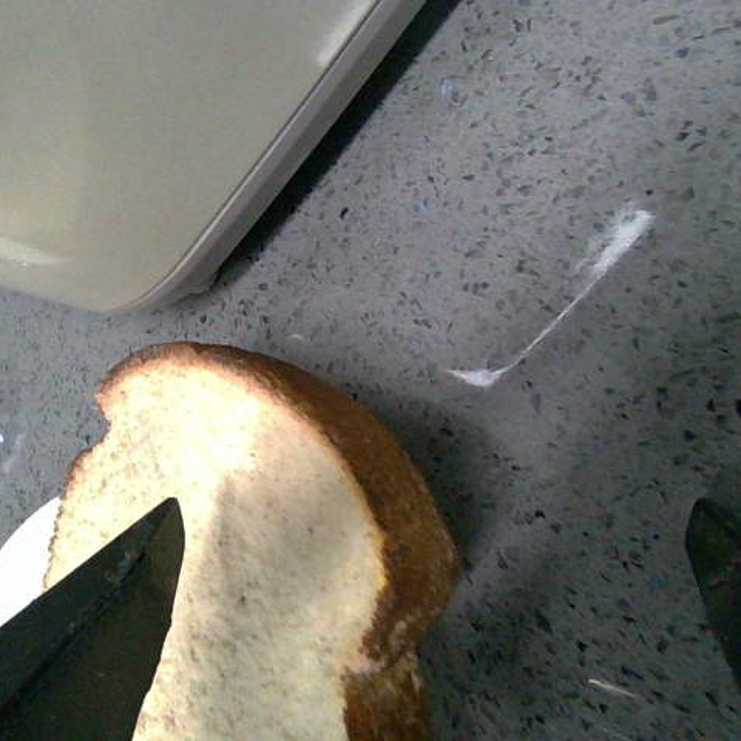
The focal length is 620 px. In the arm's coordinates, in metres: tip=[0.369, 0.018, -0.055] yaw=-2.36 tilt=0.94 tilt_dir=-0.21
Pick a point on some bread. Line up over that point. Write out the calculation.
Bread: pixel (318, 571)
Going straight down, the gripper lands at: (421, 515)
Error right in the picture ≈ -0.016 m
Error up in the picture ≈ -0.009 m
Picture right, in the arm's axes = (cos(yaw), sin(yaw)) = (cos(-2.36), sin(-2.36)) = (-0.710, -0.704)
Picture up, in the arm's axes = (-sin(yaw), cos(yaw)) = (0.704, -0.710)
Move = error right × picture right + error up × picture up = -0.016 × (-0.710, -0.704) + (-0.009) × (0.704, -0.710) = (0.005, 0.018) m
Target = tip + move = (0.369, 0.018) + (0.005, 0.018) = (0.374, 0.036) m
Distance to move = √(0.005² + 0.018²) = 0.019 m
Lined up before the move (within 0.02 m)? 0.019 < 0.02, so yes
